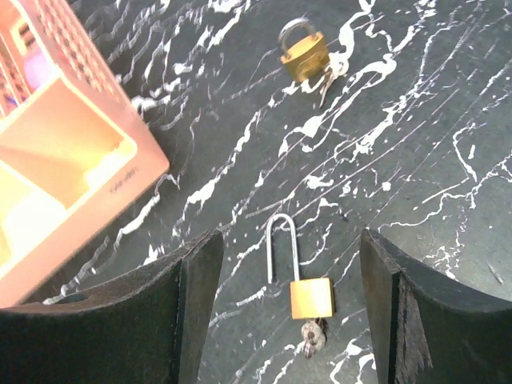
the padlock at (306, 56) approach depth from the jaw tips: 17.9 centimetres
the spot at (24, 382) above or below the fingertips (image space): Below
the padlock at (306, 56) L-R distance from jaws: 0.9 centimetres to the right
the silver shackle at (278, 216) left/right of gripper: Left
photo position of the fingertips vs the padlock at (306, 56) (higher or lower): Lower
